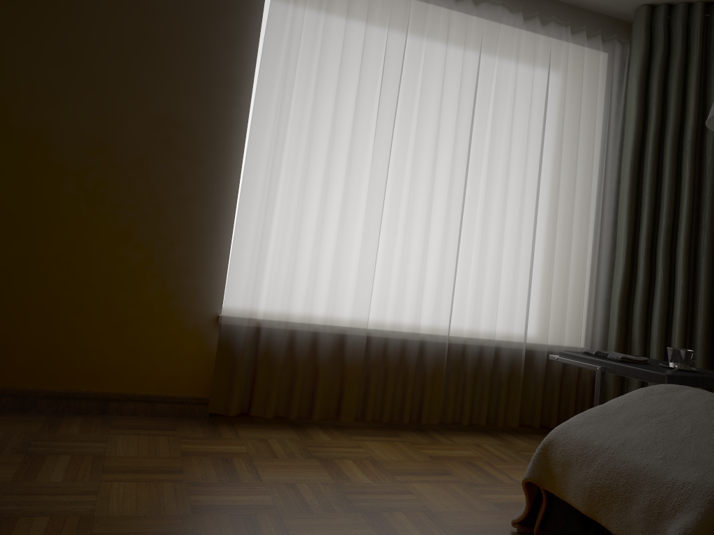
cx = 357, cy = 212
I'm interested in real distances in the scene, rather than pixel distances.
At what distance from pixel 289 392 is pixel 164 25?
182 cm

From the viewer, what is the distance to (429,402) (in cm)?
309

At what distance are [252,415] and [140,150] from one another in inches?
51.9

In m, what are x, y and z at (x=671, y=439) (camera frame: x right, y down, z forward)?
(0.83, 0.60, 1.62)

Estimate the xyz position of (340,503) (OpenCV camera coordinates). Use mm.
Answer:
(-53, 951, 2009)

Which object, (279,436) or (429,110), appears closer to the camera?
(279,436)

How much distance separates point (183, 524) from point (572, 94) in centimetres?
295

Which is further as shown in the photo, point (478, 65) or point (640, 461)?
point (478, 65)

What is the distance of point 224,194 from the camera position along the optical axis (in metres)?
2.93

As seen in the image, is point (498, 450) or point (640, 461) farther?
point (498, 450)

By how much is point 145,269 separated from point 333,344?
95cm

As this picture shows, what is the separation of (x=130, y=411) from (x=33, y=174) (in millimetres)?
1122

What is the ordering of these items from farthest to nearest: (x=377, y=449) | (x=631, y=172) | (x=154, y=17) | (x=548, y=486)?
(x=631, y=172)
(x=154, y=17)
(x=377, y=449)
(x=548, y=486)

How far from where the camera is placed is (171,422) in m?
2.72

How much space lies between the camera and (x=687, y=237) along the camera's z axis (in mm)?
3296

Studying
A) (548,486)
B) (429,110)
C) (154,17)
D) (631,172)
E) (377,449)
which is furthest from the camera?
(631,172)

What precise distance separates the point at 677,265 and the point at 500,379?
1138mm

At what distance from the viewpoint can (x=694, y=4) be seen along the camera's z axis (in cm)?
346

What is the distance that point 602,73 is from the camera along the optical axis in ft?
11.9

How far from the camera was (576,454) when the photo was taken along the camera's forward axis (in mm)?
1740

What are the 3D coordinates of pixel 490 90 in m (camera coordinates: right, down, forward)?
(0.72, -0.66, 3.33)

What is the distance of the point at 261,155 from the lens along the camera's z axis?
9.55 feet

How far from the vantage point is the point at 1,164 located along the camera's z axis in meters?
2.62
